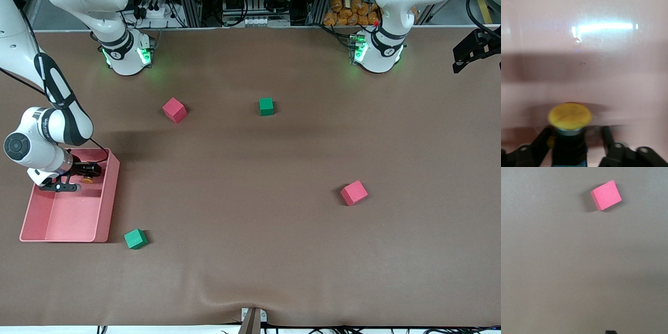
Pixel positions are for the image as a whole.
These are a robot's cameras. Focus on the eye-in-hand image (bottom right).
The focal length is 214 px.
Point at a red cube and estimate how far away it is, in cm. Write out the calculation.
Location: (606, 196)
Edges: (601, 185), (610, 206)
Size in the image = √((610 - 601)² + (206 - 185)²) = 23 px
Physical size ≈ 6.1 cm
Depth = focal length · physical size / size in the image = 214 · 6.1 / 23 = 56.8 cm
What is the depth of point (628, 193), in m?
0.621
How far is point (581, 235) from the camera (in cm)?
65.4
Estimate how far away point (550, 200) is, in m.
0.636
